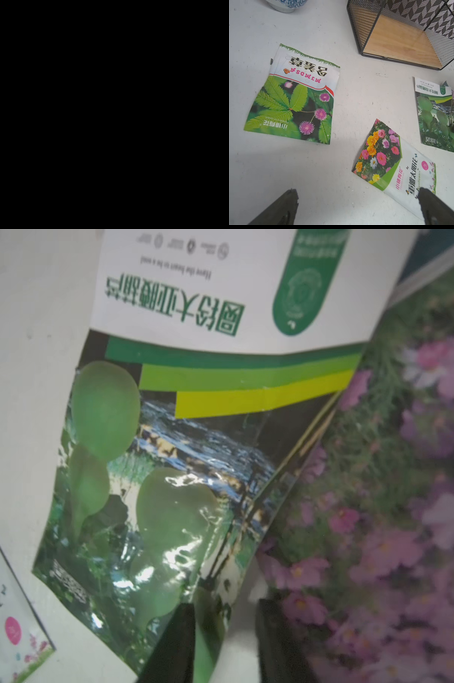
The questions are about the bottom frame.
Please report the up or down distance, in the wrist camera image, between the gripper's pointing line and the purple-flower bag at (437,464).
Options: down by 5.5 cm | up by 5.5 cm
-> up by 5.5 cm
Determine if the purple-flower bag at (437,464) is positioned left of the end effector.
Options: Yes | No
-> No
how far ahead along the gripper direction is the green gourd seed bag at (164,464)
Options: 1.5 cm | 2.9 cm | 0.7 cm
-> 2.9 cm
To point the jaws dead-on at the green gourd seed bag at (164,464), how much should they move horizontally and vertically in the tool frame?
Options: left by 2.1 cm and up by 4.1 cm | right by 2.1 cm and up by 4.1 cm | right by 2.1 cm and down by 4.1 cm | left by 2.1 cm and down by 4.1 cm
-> left by 2.1 cm and up by 4.1 cm
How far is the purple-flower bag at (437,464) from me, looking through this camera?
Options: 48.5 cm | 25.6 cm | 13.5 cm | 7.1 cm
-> 7.1 cm
